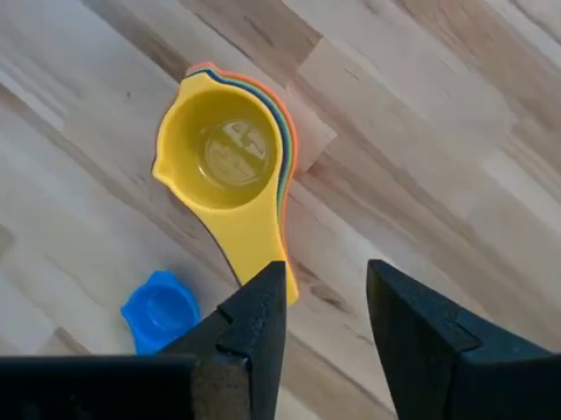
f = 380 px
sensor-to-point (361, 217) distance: 269 mm
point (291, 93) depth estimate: 265 mm
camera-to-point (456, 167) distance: 254 mm
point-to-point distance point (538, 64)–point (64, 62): 332 mm
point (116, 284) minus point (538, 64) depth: 70 mm
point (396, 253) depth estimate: 269 mm
